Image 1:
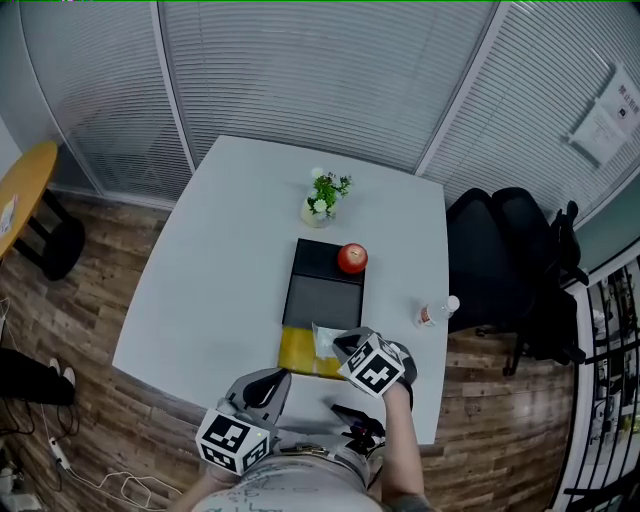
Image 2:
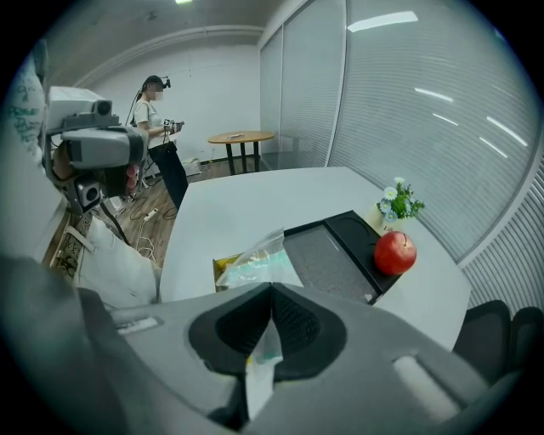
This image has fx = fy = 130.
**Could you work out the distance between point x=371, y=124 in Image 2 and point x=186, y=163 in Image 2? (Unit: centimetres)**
302.9 centimeters

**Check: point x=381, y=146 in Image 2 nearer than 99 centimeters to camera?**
Yes

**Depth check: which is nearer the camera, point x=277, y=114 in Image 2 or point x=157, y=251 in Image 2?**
Point x=157, y=251 in Image 2

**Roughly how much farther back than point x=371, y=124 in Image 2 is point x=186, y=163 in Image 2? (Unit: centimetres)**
173.9 centimeters

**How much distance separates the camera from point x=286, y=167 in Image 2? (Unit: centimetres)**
184.3 centimeters

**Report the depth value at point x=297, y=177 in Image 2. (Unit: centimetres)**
63.8 centimeters

